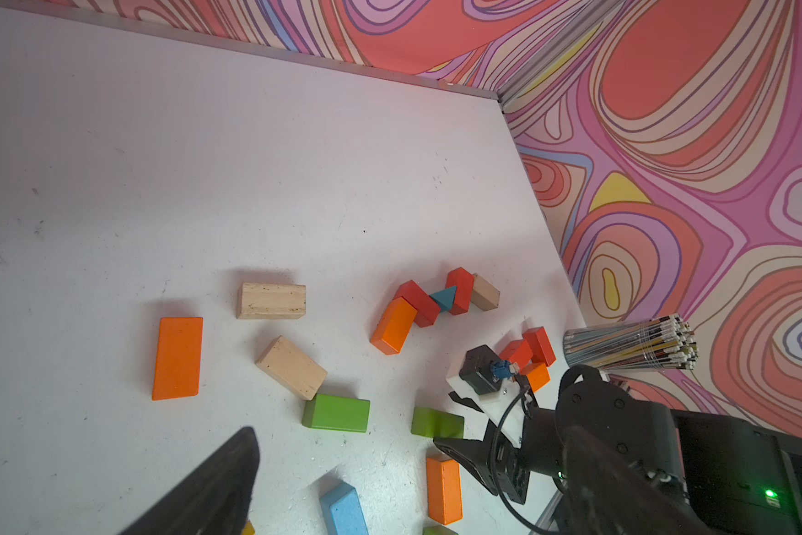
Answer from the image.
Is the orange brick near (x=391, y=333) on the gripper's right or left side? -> left
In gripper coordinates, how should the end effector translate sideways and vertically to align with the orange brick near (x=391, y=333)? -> left 0.018 m / down 0.139 m
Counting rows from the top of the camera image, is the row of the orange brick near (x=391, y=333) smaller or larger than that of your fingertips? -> smaller
